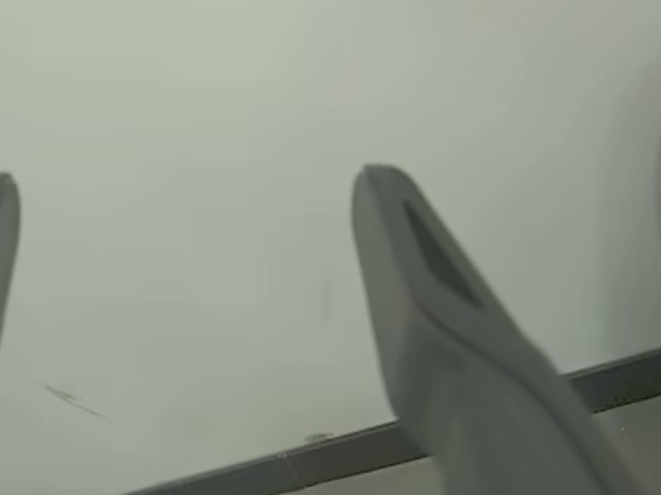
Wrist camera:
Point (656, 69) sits 0.58 meters from the camera.
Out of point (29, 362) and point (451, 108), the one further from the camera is point (29, 362).
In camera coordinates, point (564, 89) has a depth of 0.59 meters.
